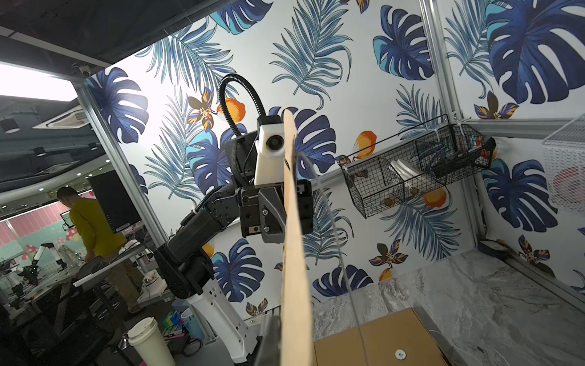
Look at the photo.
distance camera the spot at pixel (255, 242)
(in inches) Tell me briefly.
The spot at pixel (255, 242) sits about 34.0 in away.
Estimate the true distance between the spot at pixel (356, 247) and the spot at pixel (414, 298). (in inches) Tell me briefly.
Best guess: 9.0 in.
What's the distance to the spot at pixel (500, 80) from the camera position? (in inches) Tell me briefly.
23.3 in from the camera.
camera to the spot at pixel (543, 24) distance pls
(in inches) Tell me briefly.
Roughly 18.4 in.
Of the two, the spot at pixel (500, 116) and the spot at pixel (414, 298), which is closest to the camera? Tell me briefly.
Pretty sure it's the spot at pixel (500, 116).
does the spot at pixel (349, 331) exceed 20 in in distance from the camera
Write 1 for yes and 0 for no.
1
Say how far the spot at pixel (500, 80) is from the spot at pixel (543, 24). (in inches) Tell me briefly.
Close to 5.3 in.
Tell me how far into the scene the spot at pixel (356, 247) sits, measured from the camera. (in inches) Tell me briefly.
I'd estimate 35.1 in.
